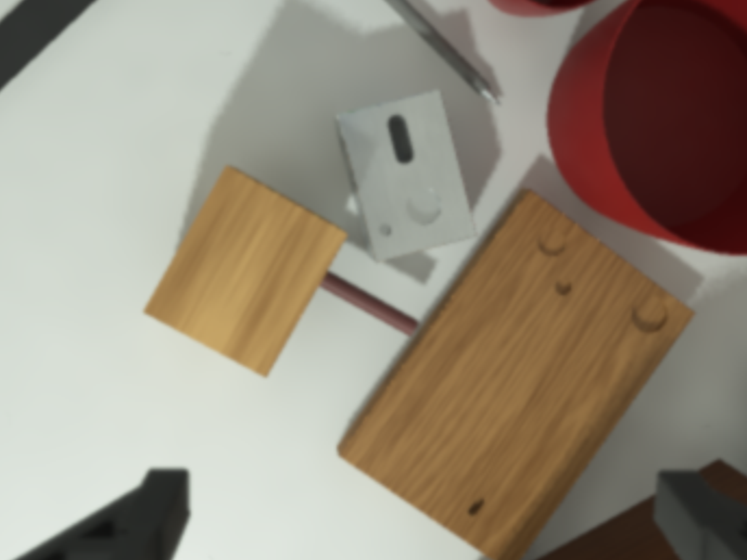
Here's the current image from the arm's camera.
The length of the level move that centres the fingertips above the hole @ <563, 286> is 0.143 metres.
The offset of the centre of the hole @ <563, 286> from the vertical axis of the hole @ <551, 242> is 0.027 metres.
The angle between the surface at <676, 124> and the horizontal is 0°.
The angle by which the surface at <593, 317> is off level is 0°.
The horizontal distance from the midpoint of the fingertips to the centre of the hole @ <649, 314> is 0.198 metres.
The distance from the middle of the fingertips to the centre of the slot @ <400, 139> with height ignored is 0.082 metres.
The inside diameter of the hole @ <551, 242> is 0.017 metres.
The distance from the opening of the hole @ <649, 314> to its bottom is 0.005 metres.
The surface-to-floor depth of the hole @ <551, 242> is 0.003 metres.
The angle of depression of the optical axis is 81°.
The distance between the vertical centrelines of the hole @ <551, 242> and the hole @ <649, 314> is 0.075 metres.
